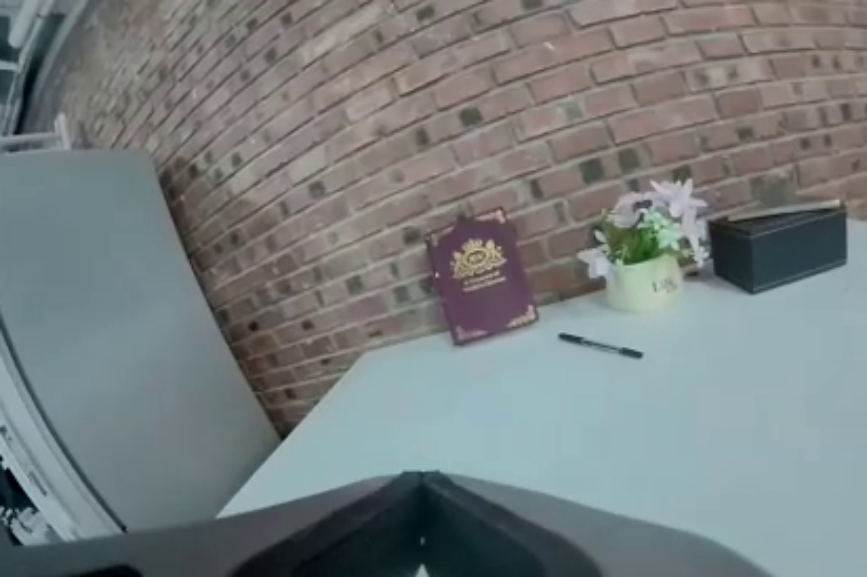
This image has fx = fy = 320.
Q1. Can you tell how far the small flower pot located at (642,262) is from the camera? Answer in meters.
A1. 0.417 meters

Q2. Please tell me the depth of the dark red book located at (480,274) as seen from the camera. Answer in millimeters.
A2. 560 millimeters

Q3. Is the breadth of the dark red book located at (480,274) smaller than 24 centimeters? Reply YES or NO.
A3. YES

